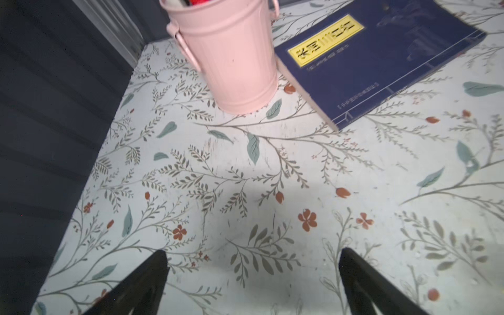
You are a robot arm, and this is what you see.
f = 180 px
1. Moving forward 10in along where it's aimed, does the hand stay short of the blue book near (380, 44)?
No
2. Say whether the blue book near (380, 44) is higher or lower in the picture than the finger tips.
Higher
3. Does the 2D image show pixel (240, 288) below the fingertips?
Yes
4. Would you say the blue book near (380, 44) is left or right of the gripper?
right
